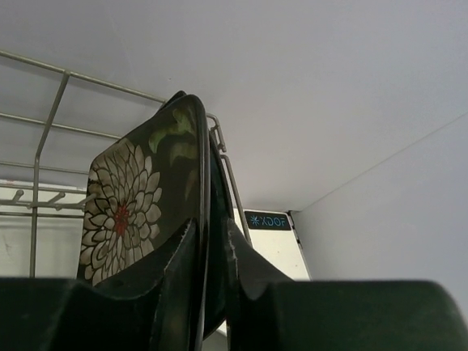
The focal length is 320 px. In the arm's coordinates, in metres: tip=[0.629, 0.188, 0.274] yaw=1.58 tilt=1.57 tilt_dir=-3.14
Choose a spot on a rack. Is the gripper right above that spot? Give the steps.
Rack: at (47, 124)
Where the gripper would land: (209, 226)
Gap right in the picture: about -0.098 m
Gap up in the picture: about 0.149 m
Picture right, in the arm's axes = (cos(yaw), sin(yaw)) = (cos(1.58), sin(1.58)) = (-0.009, 1.000)
Picture up, in the arm's axes = (-sin(yaw), cos(yaw)) = (-1.000, -0.009)
Move = gap right * picture right + gap up * picture up = -0.098 * (-0.009, 1.000) + 0.149 * (-1.000, -0.009) = (-0.148, -0.099) m
Target = tip + move = (0.629, 0.188) + (-0.148, -0.099) = (0.481, 0.089) m
Length of the move = sqrt((-0.148)^2 + (-0.099)^2) = 0.178 m
Lined up (within 0.02 m)? 0.178 >= 0.02, so no
